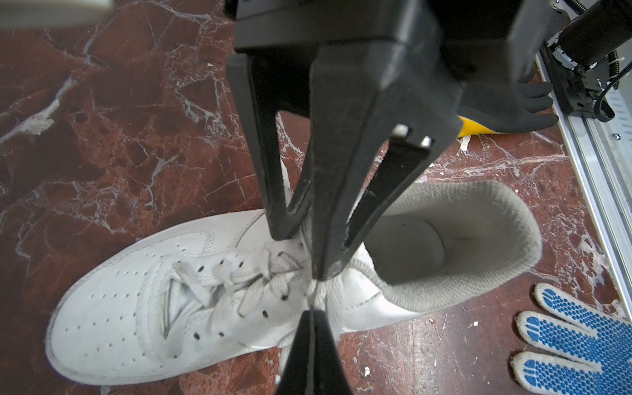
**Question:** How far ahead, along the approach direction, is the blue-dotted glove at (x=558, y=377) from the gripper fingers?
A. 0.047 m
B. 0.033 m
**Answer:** A

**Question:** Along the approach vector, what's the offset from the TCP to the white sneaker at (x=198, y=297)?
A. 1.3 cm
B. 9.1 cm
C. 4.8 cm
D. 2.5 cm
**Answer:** D

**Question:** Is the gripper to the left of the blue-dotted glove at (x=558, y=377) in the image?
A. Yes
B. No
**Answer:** A

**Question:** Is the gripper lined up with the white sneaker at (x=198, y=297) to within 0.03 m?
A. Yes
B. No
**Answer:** B

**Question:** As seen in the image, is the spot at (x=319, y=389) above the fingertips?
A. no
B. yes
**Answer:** A

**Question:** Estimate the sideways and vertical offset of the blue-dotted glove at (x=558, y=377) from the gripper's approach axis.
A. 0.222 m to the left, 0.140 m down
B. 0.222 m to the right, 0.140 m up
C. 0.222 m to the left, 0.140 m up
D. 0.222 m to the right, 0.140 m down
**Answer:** D

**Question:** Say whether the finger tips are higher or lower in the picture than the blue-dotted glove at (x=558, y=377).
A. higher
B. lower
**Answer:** A

